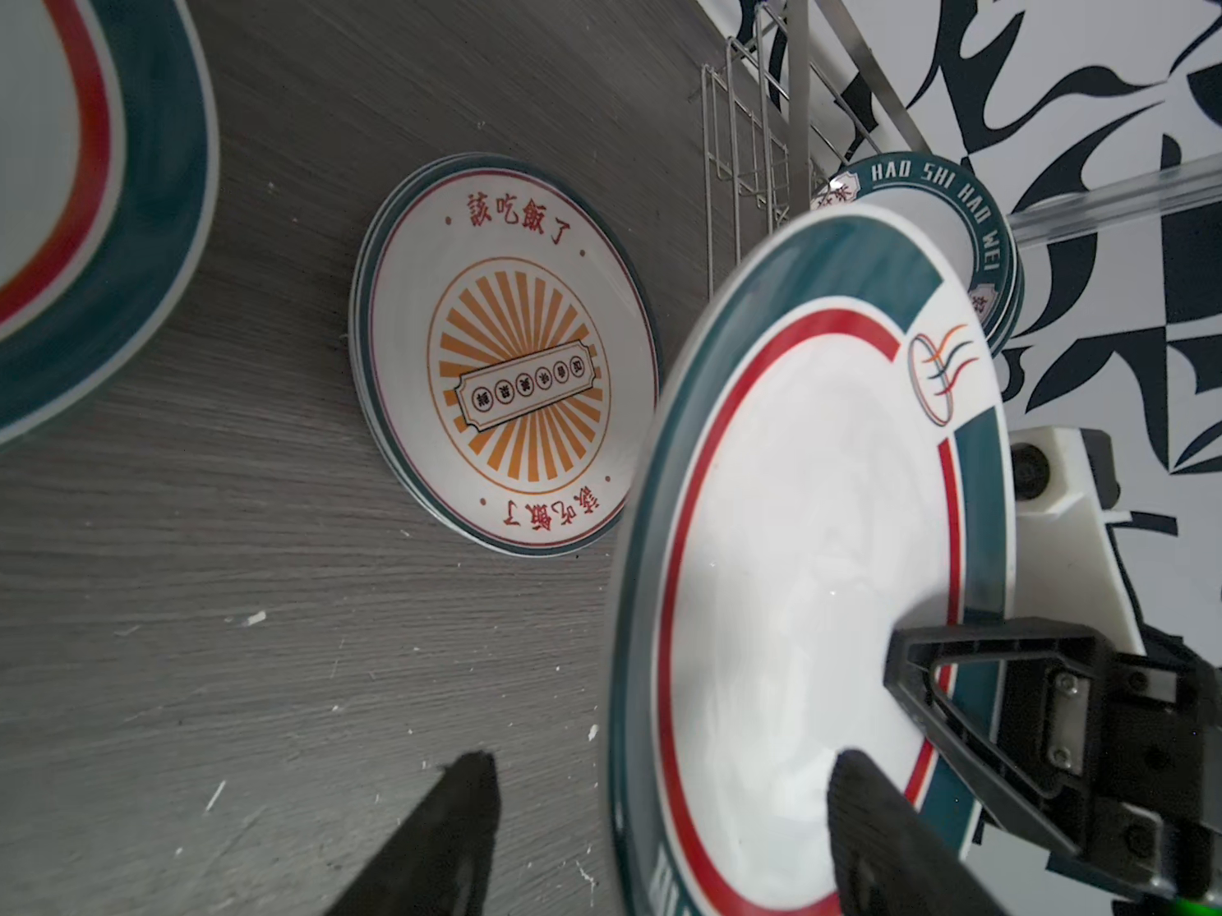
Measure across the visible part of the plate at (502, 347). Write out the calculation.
Actual size ≈ 17.7 cm
Edge pixels: (443, 522), (556, 180)
Size in pixels = √((556 − 443)² + (522 − 180)²) = 360 px
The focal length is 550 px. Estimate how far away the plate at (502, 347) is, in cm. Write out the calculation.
Distance from the camera = focal length × actual size / size in pixels = 550 × 17.7 / 360 = 27.0 cm
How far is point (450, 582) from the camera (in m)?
0.265
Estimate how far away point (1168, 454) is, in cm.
61.6
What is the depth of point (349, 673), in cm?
23.0
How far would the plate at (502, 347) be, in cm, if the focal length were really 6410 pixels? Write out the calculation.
Distance from the camera = focal length × actual size / size in pixels = 6410 × 17.7 / 360 = 315.2 cm
